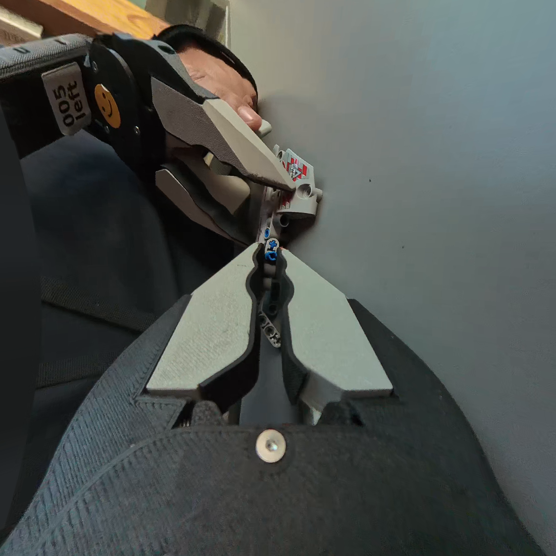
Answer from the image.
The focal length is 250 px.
Depth of point (x=178, y=20) from the viewer (m)? Answer in JSON. -> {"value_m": 3.301}
Determine the distance from point (x=108, y=54) to point (x=127, y=503). In m, please. Answer in JSON. -> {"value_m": 0.210}
Roughly how far is point (x=91, y=26) from point (x=438, y=315) in the actual scene (m)? Answer in JSON. -> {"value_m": 1.032}
Point (x=127, y=503) or point (x=438, y=315), which one's closer? Answer in JSON. -> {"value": "point (x=127, y=503)"}
